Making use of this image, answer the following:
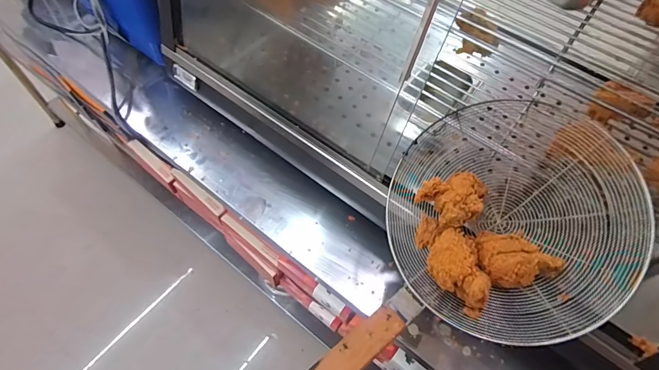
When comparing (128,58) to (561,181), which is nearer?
(561,181)

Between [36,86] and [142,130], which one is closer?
[142,130]

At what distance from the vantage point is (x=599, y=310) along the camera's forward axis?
1.428ft

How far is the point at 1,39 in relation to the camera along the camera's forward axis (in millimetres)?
1406

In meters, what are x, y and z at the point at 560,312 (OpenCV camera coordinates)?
(0.266, 0.148, 0.455)

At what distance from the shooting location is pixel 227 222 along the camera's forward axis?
89.4 cm

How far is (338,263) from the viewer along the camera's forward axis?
2.190 feet

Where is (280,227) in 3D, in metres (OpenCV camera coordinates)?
(-0.087, 0.076, 0.699)

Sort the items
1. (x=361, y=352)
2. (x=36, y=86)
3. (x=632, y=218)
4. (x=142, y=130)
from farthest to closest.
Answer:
1. (x=36, y=86)
2. (x=142, y=130)
3. (x=632, y=218)
4. (x=361, y=352)

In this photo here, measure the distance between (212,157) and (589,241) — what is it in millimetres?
628

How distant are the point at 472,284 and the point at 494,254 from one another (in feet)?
0.187

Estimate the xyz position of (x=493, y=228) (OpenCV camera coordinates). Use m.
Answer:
(0.223, 0.059, 0.536)

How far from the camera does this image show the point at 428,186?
0.507 metres

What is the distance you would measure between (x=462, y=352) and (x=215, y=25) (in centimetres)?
65.9

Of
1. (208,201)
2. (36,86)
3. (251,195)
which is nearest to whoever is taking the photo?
(251,195)

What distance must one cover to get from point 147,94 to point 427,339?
2.422 ft

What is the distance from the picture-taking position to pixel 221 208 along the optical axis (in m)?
0.890

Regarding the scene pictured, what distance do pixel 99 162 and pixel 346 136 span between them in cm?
158.1

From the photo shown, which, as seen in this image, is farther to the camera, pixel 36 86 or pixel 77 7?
pixel 36 86

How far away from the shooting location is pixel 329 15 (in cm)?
72.2

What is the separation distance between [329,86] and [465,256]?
0.384 m

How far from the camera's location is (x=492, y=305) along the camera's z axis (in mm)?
483

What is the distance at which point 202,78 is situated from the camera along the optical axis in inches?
27.83
